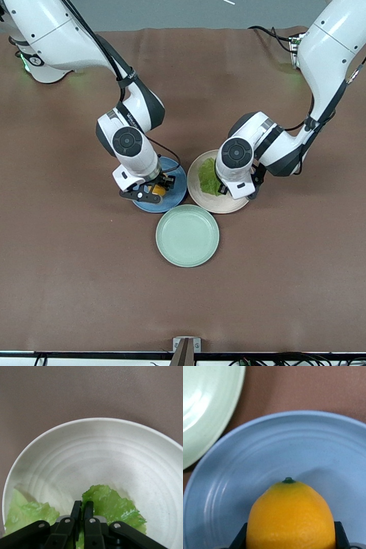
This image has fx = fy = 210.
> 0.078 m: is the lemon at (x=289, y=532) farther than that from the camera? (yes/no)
yes
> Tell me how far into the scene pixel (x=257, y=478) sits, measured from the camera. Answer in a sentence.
Relative to the camera, pixel (x=257, y=478) sits at a depth of 0.166 m.
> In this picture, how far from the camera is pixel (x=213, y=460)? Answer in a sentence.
Seen from the camera, pixel (x=213, y=460) lies at a depth of 0.152 m.
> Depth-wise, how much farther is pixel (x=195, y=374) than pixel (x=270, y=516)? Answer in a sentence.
The camera's distance to pixel (x=195, y=374) is greater than its distance to pixel (x=270, y=516) by 0.036 m.
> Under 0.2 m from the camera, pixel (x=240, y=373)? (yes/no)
yes
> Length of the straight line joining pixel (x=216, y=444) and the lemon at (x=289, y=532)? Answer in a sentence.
A straight line from pixel (x=216, y=444) to the lemon at (x=289, y=532) would be 0.075 m long.
